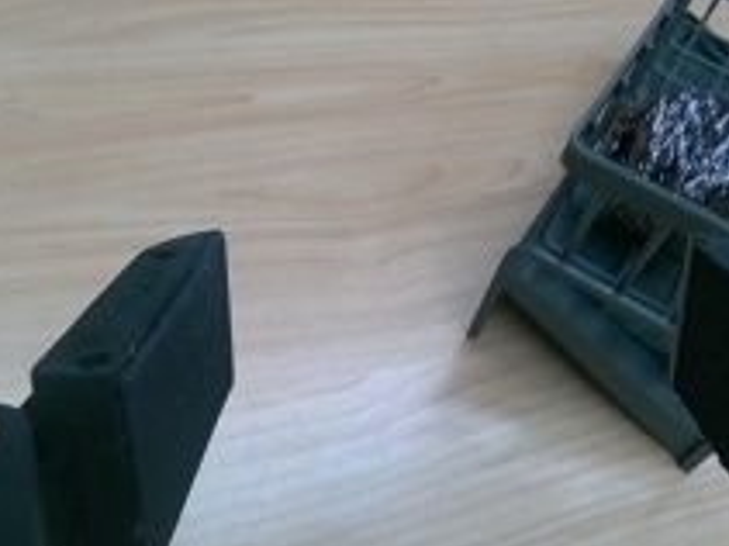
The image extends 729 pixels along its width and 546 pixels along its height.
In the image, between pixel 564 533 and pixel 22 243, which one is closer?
pixel 564 533

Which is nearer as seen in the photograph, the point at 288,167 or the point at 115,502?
the point at 115,502

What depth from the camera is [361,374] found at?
0.272 meters

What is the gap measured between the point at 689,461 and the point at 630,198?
0.372ft

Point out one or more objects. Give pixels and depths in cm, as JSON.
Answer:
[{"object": "scourer", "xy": [703, 150], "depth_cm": 23.7}]

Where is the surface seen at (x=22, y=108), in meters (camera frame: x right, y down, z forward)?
(-0.146, -0.070, 0.321)

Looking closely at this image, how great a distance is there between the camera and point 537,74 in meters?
0.400

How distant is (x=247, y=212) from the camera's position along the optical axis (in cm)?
30.7

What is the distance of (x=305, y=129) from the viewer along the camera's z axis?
0.342m

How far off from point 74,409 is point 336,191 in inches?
10.19

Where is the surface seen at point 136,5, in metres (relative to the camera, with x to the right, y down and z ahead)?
(-0.115, -0.135, 0.376)

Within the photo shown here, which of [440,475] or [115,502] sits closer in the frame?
[115,502]

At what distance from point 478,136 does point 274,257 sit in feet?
0.413

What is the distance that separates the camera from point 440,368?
0.279 m

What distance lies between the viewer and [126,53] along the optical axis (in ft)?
1.159

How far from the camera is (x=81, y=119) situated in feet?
1.061

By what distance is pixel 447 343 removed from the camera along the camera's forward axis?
11.25 inches
